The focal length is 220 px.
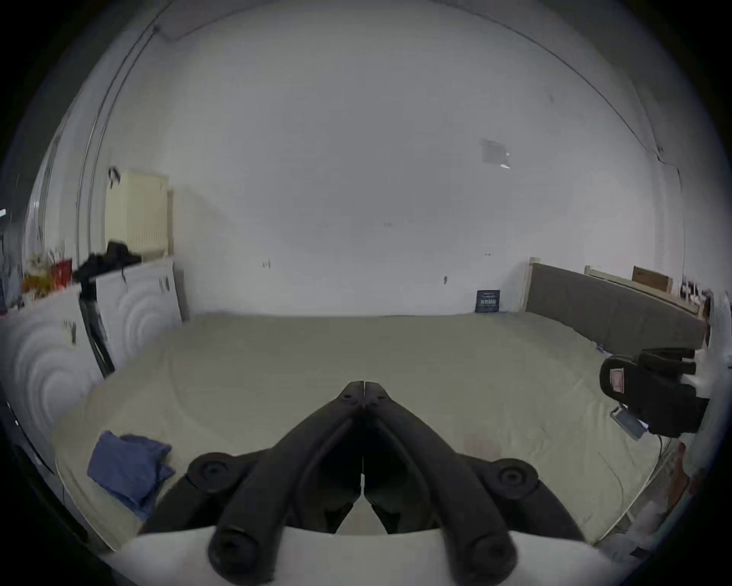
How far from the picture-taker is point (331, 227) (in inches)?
41.34

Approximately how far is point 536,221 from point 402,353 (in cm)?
125.1

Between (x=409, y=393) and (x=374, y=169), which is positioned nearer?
(x=409, y=393)

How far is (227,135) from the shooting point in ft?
2.843

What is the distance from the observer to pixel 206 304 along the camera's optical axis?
3.626ft

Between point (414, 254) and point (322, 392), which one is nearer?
point (322, 392)

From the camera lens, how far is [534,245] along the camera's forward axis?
44.06 inches

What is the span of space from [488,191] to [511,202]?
18.2 cm

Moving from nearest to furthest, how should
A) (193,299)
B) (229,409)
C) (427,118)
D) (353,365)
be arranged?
(229,409) → (353,365) → (427,118) → (193,299)

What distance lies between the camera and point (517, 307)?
121.4 cm

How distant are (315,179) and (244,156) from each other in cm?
45.6

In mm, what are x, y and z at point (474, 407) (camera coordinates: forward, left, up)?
(447, -268, -280)

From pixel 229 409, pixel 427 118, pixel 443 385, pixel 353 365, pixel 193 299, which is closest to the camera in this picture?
pixel 229 409

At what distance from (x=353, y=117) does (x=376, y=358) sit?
117.6cm

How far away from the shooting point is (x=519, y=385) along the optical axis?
49.7cm

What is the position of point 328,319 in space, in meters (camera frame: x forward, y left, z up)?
(1.051, 0.188, -0.123)

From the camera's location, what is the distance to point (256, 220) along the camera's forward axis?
1.016 meters

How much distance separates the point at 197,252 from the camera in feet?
3.372

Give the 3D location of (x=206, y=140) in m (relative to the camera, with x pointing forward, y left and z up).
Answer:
(0.854, 0.977, 0.935)

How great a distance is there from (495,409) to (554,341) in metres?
0.567

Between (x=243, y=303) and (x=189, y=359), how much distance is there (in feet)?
1.855

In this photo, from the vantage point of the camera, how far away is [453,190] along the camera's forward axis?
3.366ft

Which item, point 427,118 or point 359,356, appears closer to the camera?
point 359,356
